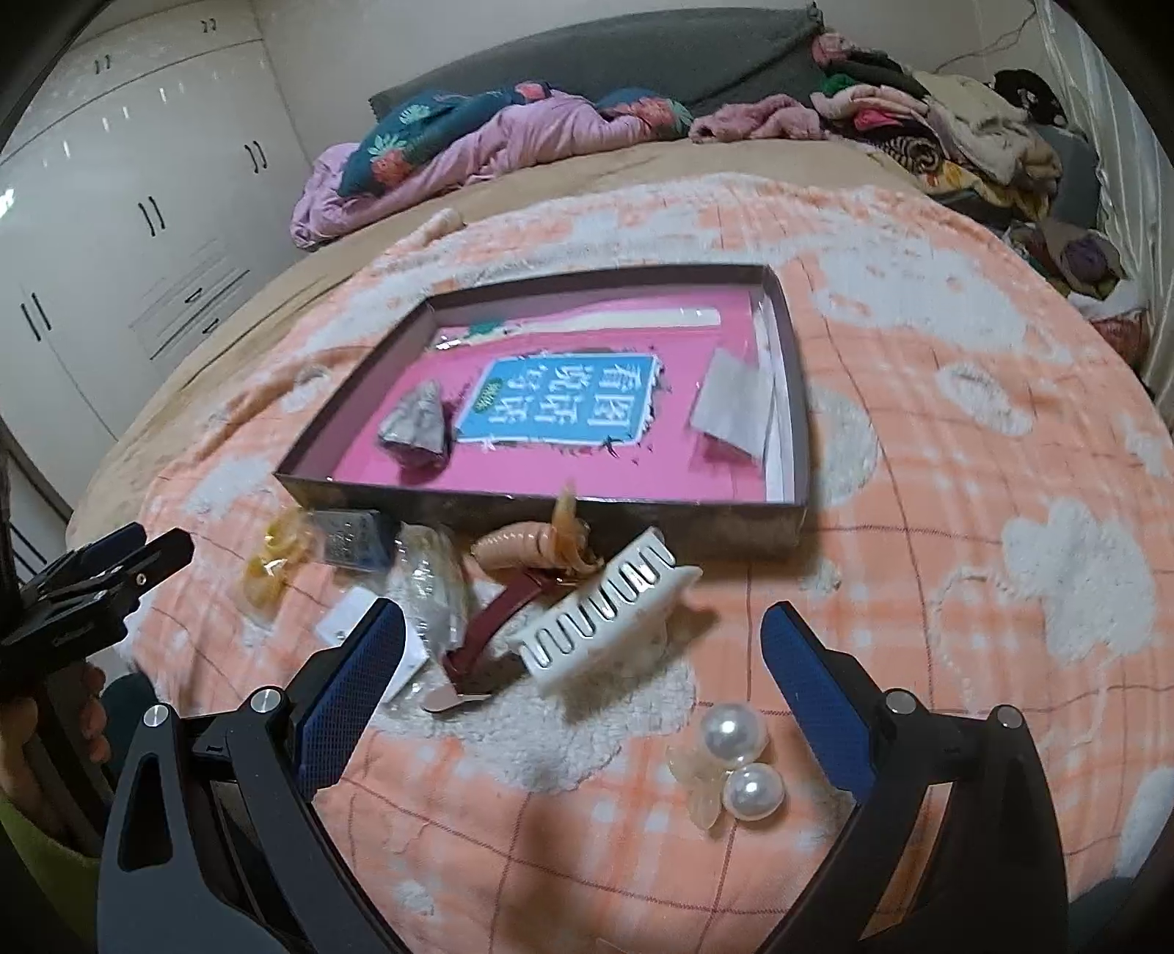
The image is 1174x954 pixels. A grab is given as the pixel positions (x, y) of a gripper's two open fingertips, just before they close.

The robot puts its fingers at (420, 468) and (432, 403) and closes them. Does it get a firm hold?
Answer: No

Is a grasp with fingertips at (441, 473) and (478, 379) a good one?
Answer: No

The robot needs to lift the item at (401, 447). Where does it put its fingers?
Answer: [[406, 478], [447, 386]]

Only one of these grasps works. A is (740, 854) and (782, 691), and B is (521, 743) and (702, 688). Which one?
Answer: A

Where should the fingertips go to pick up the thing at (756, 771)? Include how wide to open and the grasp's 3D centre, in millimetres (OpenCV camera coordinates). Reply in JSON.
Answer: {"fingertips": [[646, 791], [806, 728]], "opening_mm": 61, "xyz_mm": [51, 97, 128]}

